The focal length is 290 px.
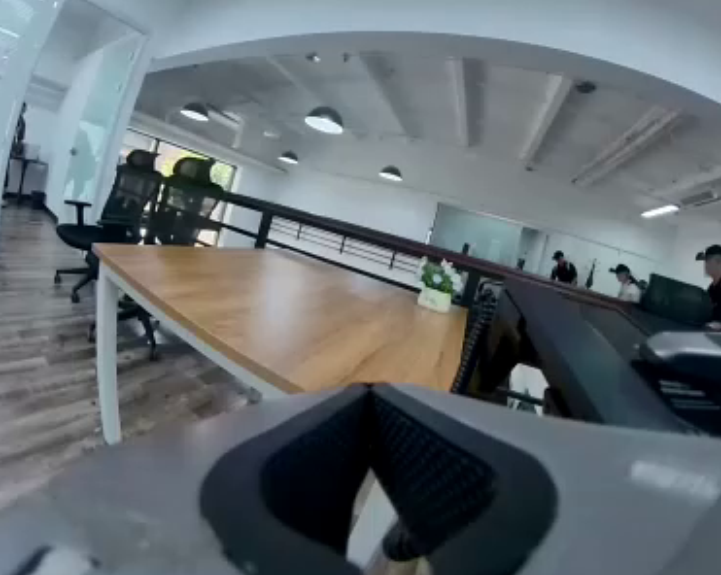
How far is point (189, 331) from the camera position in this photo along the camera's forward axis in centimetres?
52.5

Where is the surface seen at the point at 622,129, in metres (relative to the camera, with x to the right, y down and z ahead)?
(3.966, -2.178, 3.077)

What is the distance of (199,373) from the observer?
155.1 cm

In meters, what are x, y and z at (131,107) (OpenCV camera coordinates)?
(-2.407, -1.763, 2.188)

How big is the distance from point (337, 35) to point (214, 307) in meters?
1.879

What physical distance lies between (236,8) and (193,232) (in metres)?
2.095

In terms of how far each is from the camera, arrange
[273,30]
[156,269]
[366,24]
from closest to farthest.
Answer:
[156,269], [366,24], [273,30]

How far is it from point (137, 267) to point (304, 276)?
0.597 metres

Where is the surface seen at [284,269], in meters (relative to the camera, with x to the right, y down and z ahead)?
(-0.306, -0.070, 1.163)

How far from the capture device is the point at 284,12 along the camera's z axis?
156.5 centimetres

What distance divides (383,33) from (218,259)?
1.591 m

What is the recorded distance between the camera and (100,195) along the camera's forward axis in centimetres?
228.1

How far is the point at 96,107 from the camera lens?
220.6cm

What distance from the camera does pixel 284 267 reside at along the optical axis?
118.3 cm

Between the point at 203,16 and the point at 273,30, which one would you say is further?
the point at 203,16

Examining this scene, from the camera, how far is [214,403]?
4.533 feet

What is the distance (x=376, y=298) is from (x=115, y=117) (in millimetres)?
3187

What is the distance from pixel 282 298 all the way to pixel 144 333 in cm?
150.1

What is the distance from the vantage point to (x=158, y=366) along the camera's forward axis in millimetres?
1456

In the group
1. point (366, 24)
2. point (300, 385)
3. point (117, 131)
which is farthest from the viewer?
point (117, 131)

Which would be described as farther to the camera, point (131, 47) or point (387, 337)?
point (131, 47)

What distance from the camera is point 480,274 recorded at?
1.362 m

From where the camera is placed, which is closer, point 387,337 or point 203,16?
point 387,337
